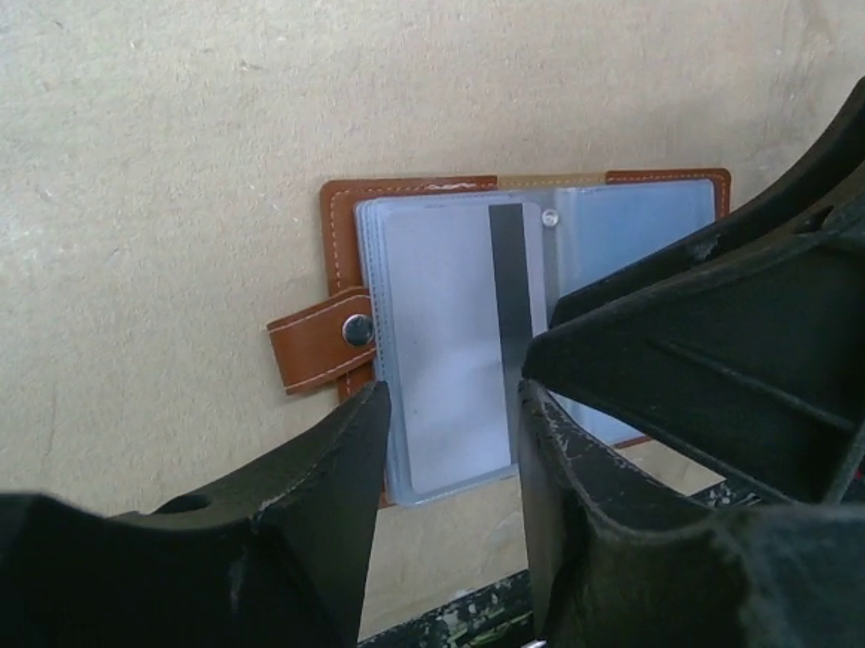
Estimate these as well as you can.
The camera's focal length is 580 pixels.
The side offset from the fingertips to the card holder at [422, 262] works out to one centimetre to the left.
Only counting the approach direction, the card holder at [422, 262] is forward of the fingertip plane by five centimetres.
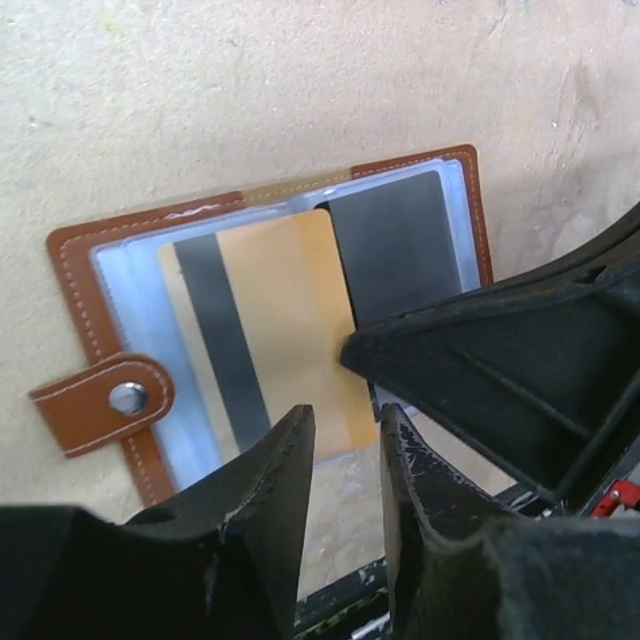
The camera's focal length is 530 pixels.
The side offset from the fingertips to the yellow card at [283, 303] works out to two centimetres to the left.
Only counting the approach direction, the yellow card at [283, 303] is forward of the fingertip plane by four centimetres.
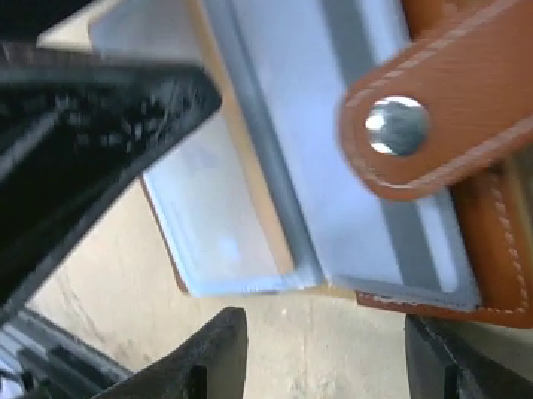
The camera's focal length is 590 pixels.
Only counting the approach direction, the holder at [292, 146] is forward of the fingertip plane by three centimetres.
